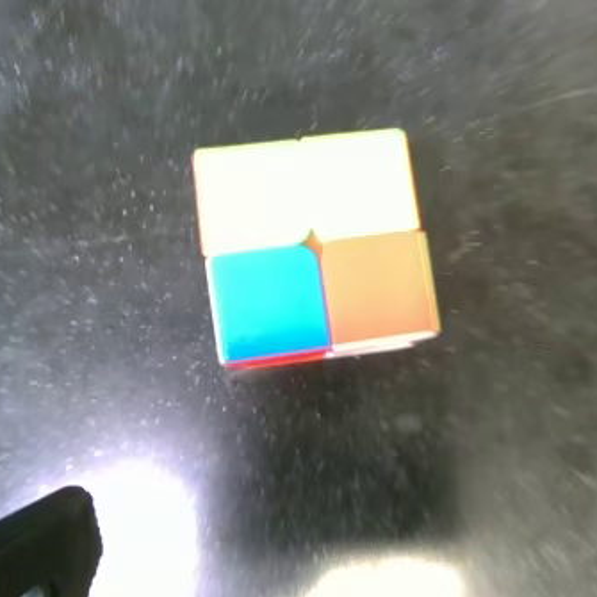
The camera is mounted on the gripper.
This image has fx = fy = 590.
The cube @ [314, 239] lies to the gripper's left.
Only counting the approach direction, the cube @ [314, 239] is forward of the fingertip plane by 0.06 m.
